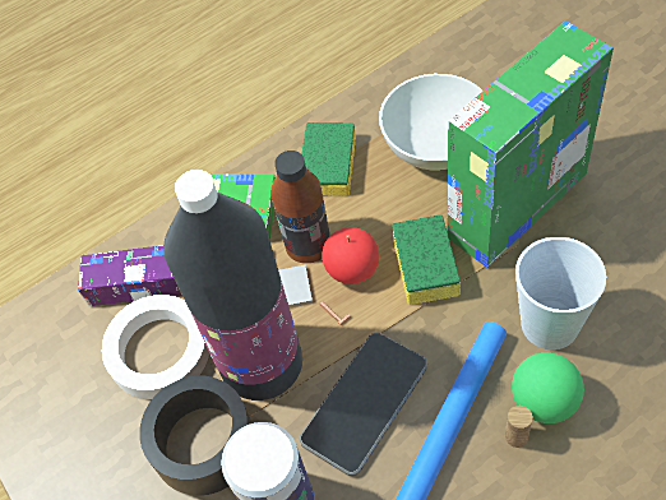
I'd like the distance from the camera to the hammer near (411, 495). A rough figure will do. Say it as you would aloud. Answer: thirty-three inches
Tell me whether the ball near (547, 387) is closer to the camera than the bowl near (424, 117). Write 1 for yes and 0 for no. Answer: 1
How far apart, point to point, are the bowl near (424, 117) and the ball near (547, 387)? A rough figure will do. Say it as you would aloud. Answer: fifteen inches
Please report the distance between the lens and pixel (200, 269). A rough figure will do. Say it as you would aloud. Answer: twenty-nine inches
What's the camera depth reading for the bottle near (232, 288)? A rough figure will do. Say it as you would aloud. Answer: twenty-nine inches
